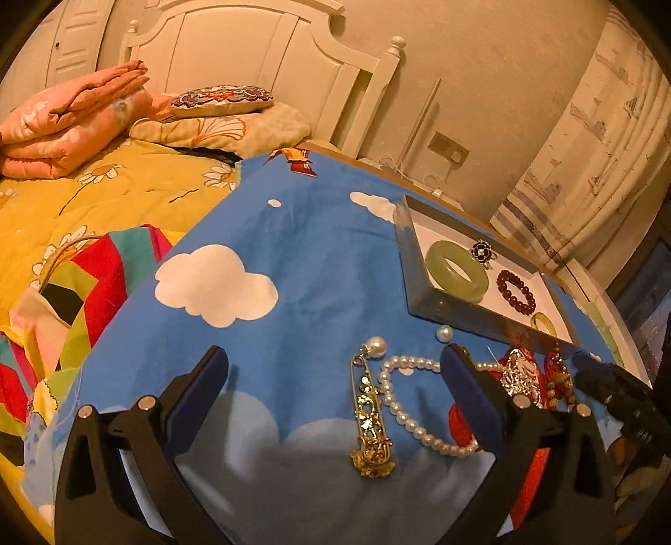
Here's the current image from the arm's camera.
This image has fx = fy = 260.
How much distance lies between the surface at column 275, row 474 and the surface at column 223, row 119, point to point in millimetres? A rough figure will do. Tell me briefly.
Looks like 845mm.
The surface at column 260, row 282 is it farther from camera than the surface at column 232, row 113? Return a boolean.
false
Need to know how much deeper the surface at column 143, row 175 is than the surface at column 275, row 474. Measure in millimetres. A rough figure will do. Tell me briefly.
387mm behind.
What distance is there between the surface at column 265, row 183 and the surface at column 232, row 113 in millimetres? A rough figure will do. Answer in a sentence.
It comes to 616mm.
